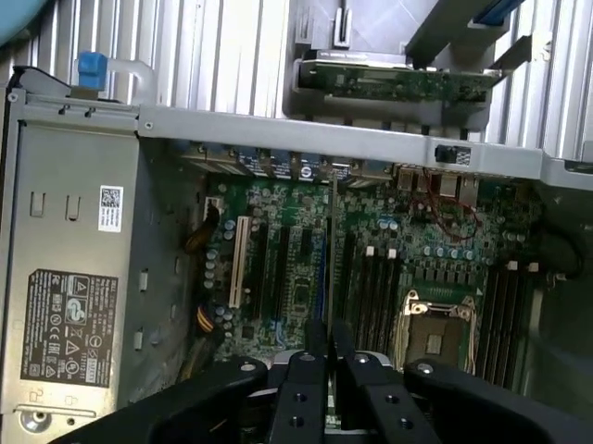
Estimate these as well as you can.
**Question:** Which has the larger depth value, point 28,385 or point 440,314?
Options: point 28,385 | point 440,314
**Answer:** point 440,314

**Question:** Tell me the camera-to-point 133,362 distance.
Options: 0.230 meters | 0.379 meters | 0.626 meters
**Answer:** 0.230 meters

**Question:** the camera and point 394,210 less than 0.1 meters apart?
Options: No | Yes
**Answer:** No

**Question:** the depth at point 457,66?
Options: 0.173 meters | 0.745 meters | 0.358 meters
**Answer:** 0.358 meters

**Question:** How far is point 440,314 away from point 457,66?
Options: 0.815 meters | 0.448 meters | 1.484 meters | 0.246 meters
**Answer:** 0.246 meters

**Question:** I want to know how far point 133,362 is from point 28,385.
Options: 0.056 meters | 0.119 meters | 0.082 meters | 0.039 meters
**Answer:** 0.056 meters

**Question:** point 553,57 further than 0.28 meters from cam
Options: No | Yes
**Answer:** Yes

